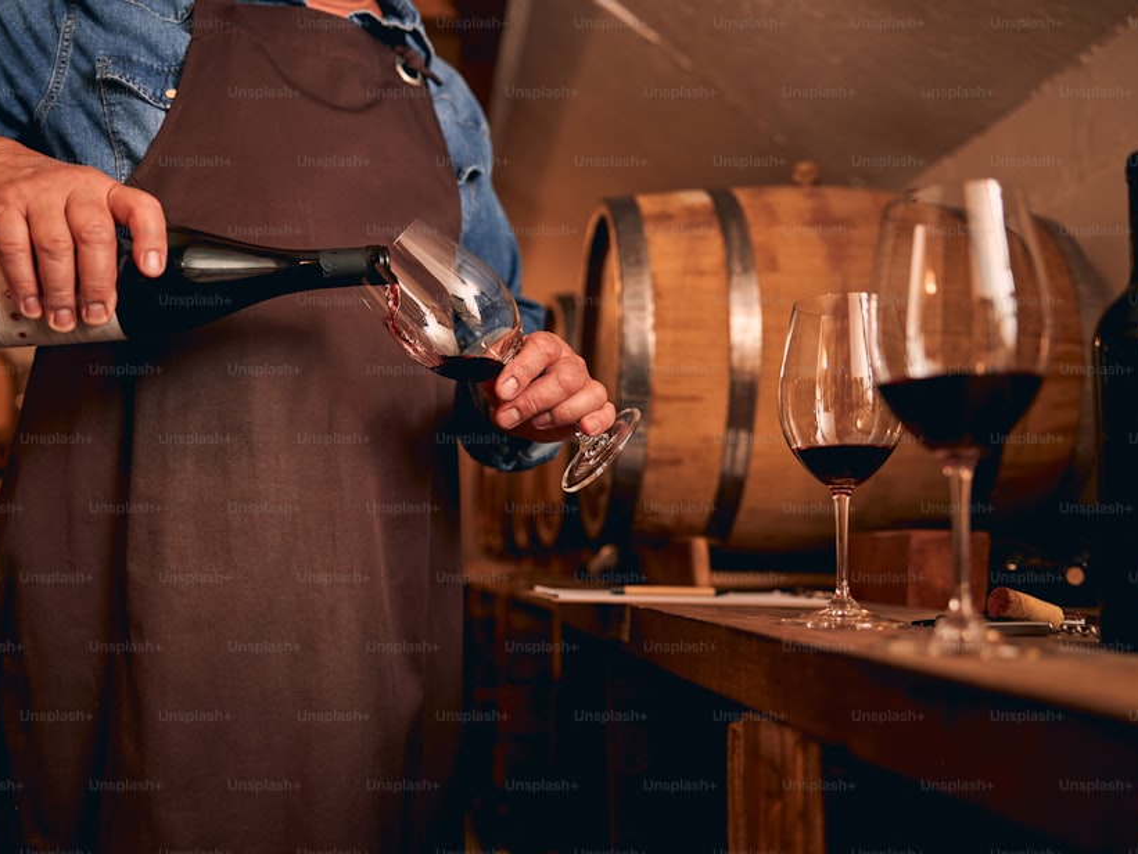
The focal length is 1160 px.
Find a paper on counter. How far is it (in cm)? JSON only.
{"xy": [668, 596], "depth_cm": 94.7}
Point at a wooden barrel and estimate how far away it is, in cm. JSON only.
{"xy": [725, 369], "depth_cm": 115.0}
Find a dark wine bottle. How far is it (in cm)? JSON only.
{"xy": [161, 298], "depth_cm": 81.3}
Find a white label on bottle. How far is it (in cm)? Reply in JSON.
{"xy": [6, 315], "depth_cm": 70.5}
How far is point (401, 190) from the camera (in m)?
0.928
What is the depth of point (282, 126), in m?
0.889
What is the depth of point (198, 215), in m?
0.839
